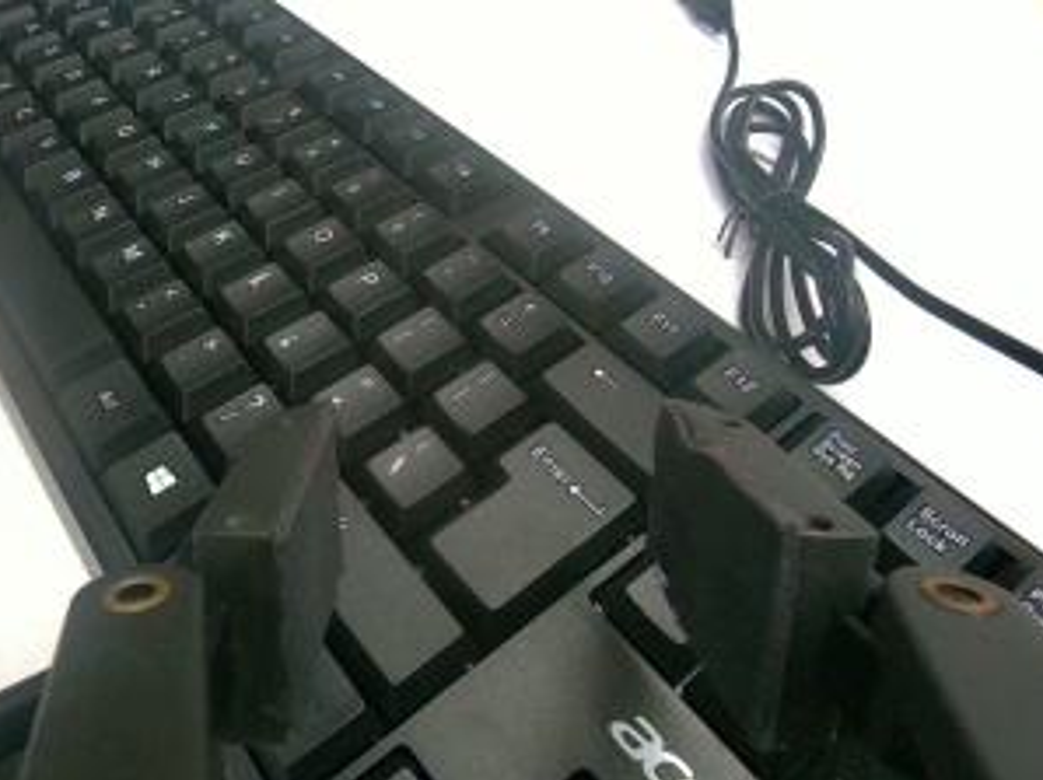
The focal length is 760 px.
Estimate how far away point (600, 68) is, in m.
0.260
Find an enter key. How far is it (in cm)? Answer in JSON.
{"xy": [526, 543], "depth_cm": 12.7}
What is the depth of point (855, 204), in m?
0.216
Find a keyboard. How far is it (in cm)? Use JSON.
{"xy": [236, 243], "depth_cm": 17.5}
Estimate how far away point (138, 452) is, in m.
0.142
